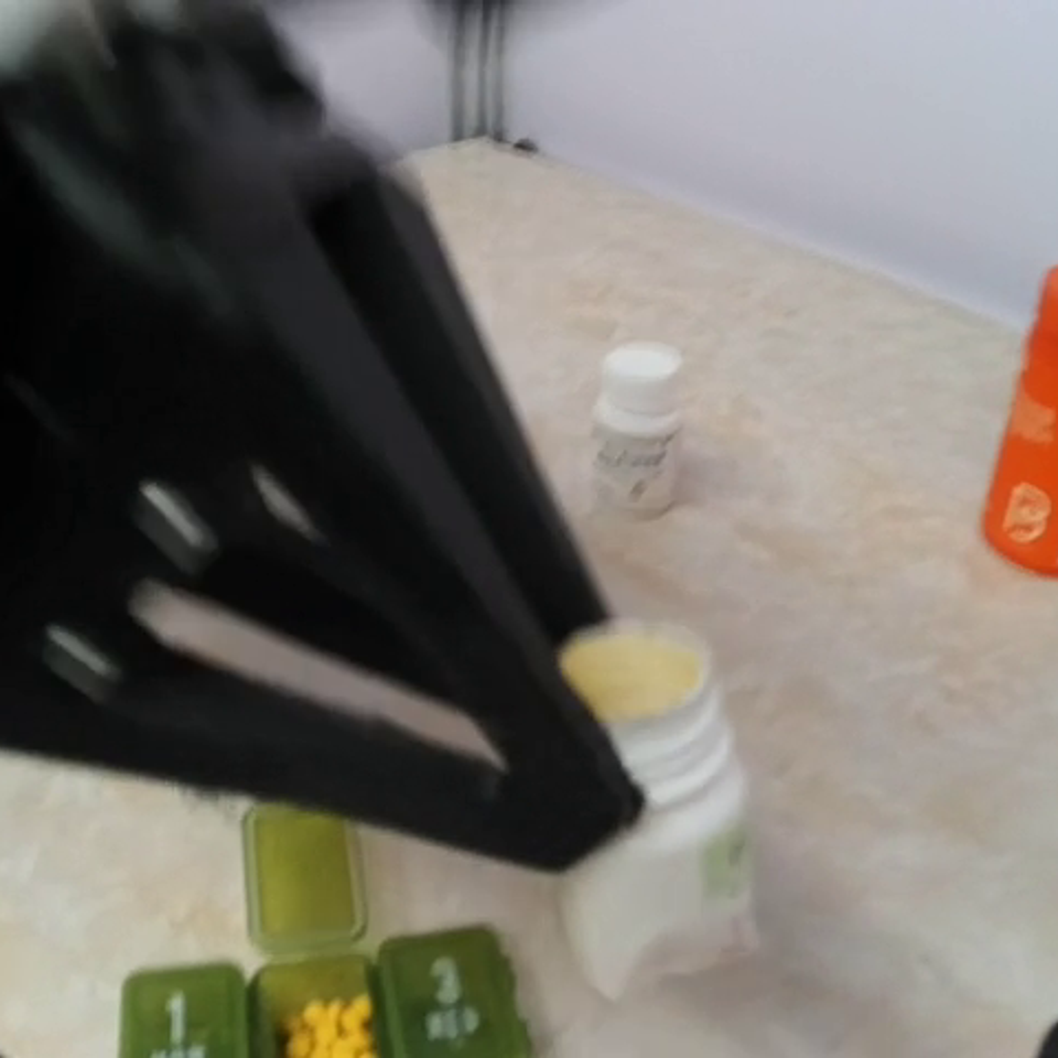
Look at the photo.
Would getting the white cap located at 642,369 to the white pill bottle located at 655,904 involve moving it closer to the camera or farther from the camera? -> Closer.
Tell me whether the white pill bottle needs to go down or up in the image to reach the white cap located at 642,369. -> Up.
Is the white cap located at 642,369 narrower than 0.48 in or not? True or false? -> False.
